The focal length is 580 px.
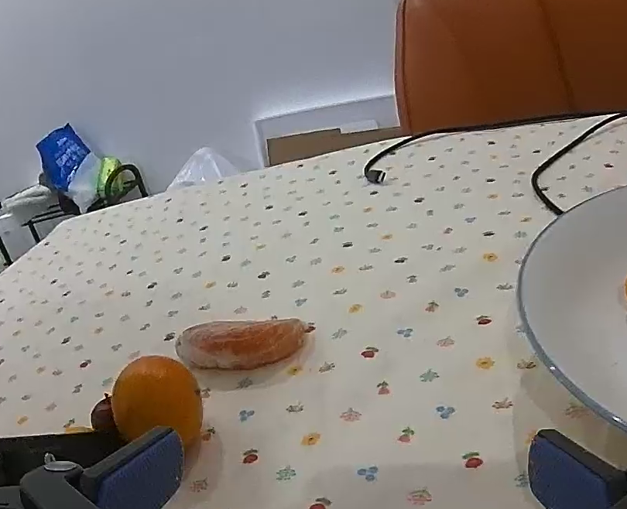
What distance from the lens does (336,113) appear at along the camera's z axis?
5.769ft

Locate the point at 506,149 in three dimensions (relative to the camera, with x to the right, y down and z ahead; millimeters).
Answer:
(163, -92, 472)

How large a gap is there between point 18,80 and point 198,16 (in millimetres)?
798

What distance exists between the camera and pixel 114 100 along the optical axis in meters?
1.91

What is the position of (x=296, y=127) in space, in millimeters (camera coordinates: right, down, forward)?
(-55, -401, 1799)

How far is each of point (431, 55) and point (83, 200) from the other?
61.53 inches

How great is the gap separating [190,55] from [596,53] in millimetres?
1431

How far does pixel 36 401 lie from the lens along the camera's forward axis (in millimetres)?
311

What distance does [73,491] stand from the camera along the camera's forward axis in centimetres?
8.0

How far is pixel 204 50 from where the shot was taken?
69.80 inches

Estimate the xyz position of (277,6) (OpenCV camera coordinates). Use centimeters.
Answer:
(-11.8, -76.0, 166.3)

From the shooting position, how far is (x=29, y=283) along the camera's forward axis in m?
0.49

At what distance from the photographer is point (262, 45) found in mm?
1730

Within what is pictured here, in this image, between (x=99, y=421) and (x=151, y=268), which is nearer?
(x=99, y=421)

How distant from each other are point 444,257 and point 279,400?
13.5 centimetres

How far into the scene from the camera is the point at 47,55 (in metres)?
1.89

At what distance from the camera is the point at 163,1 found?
1.72m

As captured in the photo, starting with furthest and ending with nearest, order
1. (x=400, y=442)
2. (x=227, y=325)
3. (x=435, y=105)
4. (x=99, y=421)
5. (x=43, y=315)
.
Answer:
(x=435, y=105)
(x=43, y=315)
(x=227, y=325)
(x=99, y=421)
(x=400, y=442)

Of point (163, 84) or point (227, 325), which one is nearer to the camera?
point (227, 325)

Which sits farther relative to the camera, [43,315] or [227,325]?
[43,315]

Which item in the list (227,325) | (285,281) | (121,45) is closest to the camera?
(227,325)

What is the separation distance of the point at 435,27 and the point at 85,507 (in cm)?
62.4

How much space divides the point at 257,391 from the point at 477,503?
0.405ft
